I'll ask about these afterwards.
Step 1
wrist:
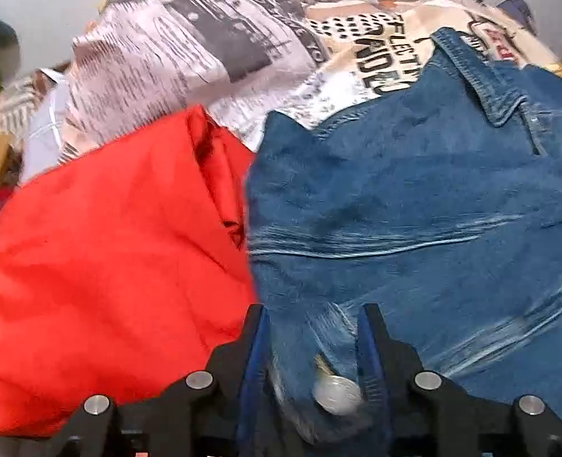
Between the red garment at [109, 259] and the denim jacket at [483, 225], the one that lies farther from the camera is the red garment.
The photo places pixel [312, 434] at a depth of 11.1 centimetres.
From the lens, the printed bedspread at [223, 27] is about 35.7 centimetres away.
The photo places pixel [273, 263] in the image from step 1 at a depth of 17.2 centimetres.
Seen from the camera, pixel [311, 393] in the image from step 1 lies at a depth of 13.0 centimetres.
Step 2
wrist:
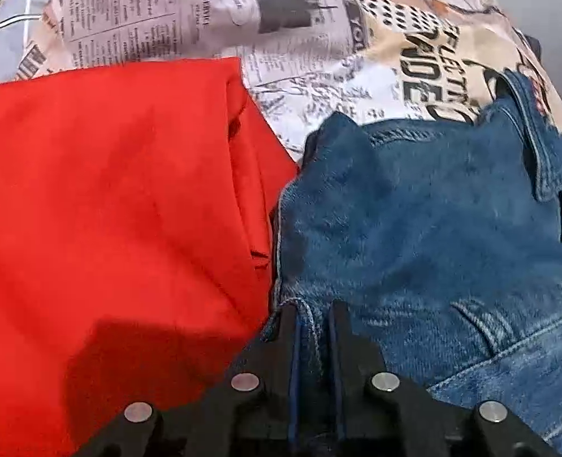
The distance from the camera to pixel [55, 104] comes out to 14.7 centimetres.
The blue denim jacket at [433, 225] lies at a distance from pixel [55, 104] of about 21.4 centimetres.
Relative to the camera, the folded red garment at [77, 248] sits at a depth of 13.6 centimetres.
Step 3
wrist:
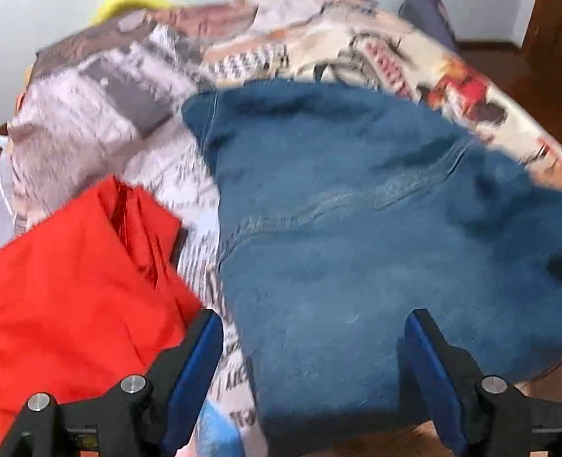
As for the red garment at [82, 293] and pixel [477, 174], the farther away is the red garment at [82, 293].
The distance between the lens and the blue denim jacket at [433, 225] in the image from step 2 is 17.5 centimetres.
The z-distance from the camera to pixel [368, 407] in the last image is 12.6 centimetres.
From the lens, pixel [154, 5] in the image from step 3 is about 101.1 centimetres away.
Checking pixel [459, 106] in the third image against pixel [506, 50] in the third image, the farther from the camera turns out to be pixel [506, 50] in the third image.
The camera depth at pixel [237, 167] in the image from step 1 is 25.2 centimetres.
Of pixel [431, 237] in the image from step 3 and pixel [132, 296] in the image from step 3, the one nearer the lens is pixel [431, 237] in the image from step 3.
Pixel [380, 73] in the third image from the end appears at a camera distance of 34.4 centimetres.
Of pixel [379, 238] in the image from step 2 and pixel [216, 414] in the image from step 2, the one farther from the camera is pixel [379, 238] in the image from step 2.
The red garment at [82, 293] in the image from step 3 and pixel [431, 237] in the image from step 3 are 27.4 centimetres apart.
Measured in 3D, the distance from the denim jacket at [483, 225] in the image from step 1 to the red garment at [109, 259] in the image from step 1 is 22.6 centimetres.
